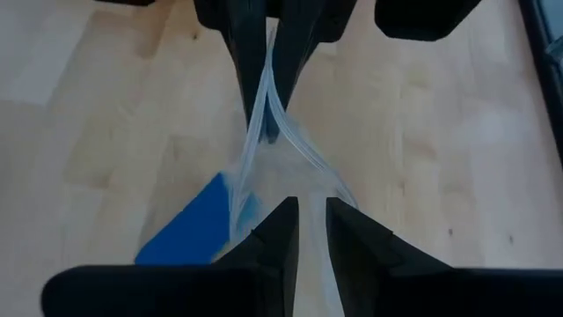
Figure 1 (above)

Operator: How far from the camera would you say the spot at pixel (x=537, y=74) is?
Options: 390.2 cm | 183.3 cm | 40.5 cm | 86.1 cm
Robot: 40.5 cm
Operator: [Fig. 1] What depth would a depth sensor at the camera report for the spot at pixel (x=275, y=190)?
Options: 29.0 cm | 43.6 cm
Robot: 29.0 cm
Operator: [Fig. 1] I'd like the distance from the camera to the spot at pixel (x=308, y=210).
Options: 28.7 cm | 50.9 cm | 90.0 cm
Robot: 28.7 cm
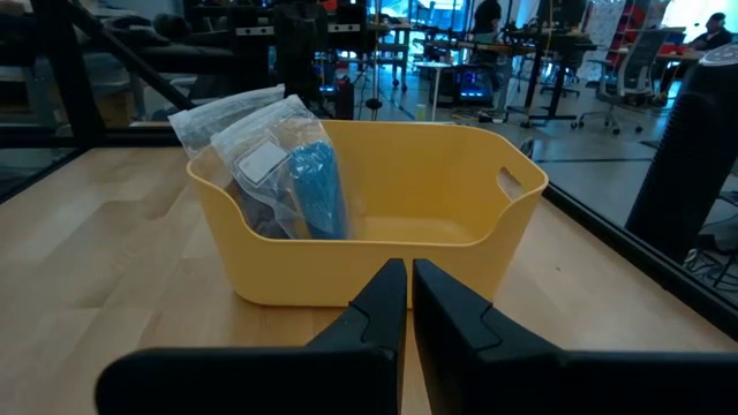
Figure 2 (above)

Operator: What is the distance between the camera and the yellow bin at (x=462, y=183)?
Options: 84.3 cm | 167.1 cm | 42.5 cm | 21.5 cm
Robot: 42.5 cm
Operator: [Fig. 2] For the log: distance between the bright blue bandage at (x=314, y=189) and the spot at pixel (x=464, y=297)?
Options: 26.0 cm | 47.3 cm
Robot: 26.0 cm
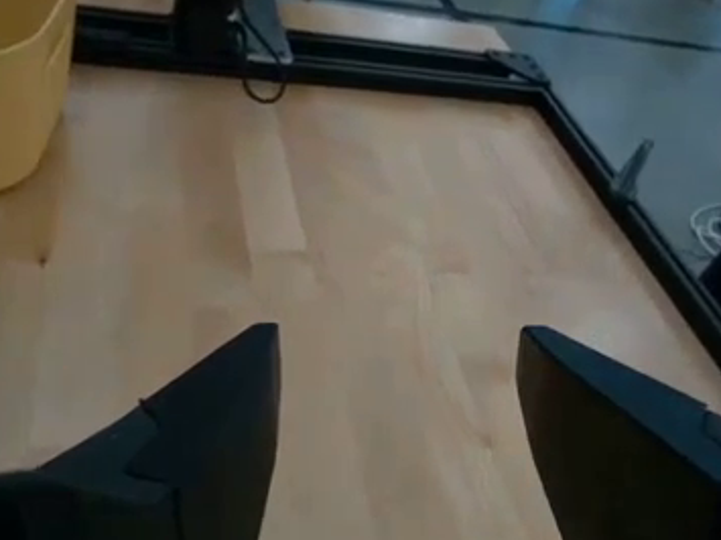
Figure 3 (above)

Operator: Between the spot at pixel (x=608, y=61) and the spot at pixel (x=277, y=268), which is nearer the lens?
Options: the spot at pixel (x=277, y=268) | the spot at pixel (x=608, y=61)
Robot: the spot at pixel (x=277, y=268)
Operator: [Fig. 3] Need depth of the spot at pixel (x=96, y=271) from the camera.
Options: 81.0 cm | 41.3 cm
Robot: 41.3 cm
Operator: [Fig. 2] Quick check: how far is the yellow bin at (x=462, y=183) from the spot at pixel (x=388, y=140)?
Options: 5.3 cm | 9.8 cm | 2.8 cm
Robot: 9.8 cm
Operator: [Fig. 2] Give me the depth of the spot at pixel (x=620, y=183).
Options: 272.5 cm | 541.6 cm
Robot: 272.5 cm
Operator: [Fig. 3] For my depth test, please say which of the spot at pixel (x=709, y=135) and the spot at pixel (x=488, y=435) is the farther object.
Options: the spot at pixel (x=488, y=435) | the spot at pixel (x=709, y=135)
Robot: the spot at pixel (x=709, y=135)
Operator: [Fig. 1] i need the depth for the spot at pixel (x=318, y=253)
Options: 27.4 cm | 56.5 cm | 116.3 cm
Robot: 27.4 cm
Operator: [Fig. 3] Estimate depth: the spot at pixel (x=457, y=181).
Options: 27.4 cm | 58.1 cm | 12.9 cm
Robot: 58.1 cm
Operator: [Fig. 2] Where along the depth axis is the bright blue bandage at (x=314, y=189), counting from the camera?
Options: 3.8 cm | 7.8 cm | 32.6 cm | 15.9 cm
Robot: 32.6 cm
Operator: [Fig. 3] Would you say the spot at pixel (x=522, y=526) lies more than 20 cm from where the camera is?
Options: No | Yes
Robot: Yes
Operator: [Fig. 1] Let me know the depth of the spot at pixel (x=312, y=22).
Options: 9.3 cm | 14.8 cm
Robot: 9.3 cm
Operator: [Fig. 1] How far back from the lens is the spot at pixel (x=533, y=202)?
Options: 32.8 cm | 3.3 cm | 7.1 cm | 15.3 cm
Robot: 32.8 cm
